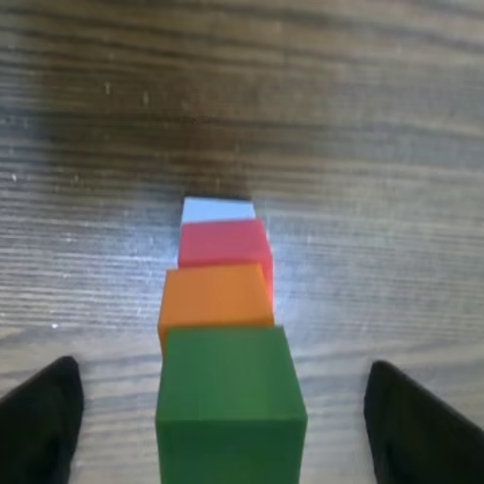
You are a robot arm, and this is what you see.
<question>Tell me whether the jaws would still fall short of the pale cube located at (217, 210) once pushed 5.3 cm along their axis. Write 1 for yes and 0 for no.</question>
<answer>1</answer>
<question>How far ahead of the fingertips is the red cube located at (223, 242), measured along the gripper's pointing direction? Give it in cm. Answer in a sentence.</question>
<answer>The approach depth from the fingertips to the red cube located at (223, 242) is about 4.1 cm.</answer>
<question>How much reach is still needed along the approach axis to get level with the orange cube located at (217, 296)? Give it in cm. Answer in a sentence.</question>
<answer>Depth-wise, along the approach, the orange cube located at (217, 296) lies in front of the fingers by 1.4 cm.</answer>
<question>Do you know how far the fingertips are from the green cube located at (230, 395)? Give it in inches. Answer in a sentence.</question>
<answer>Distance from the claw tips to the green cube located at (230, 395) is estimated at 0.8 in.</answer>
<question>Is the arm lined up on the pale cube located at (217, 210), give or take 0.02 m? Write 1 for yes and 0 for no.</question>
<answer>1</answer>
